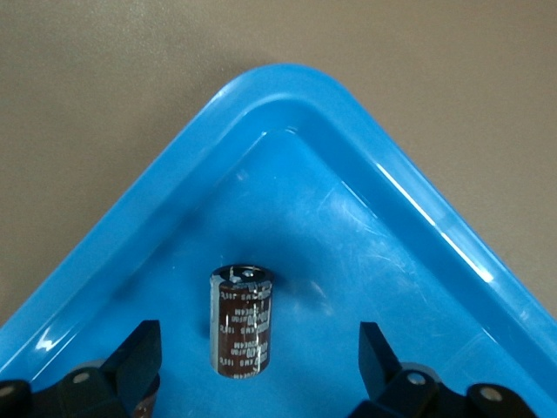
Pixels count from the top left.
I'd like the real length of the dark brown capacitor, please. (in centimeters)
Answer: Around 5.2 cm, longest side.
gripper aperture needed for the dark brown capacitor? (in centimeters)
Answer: I'd estimate 2.7 cm.
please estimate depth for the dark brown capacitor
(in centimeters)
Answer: About 15.0 cm.
